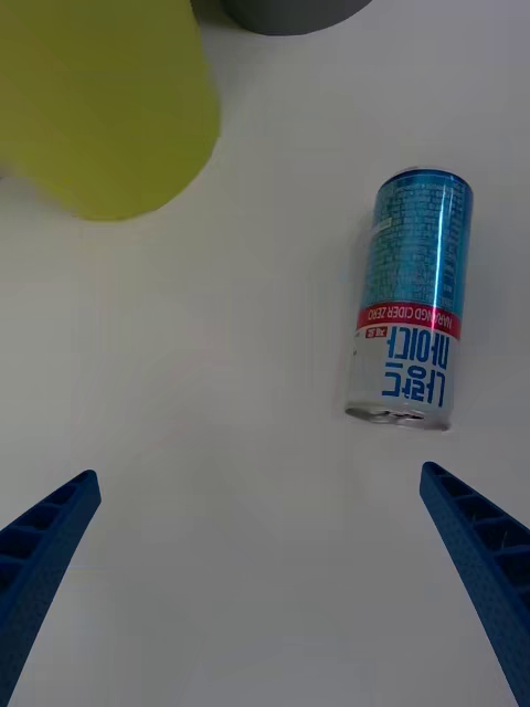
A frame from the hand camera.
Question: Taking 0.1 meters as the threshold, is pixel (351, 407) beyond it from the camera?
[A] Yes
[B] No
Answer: [A]

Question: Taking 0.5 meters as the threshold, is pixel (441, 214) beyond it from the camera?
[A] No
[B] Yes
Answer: [A]

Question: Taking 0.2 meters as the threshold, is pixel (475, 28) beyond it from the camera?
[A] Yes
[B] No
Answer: [A]

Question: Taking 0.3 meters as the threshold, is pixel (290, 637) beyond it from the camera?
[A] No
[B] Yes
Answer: [A]

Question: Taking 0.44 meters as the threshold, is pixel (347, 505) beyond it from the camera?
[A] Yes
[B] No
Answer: [B]

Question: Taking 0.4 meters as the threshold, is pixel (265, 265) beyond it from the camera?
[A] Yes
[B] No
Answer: [B]

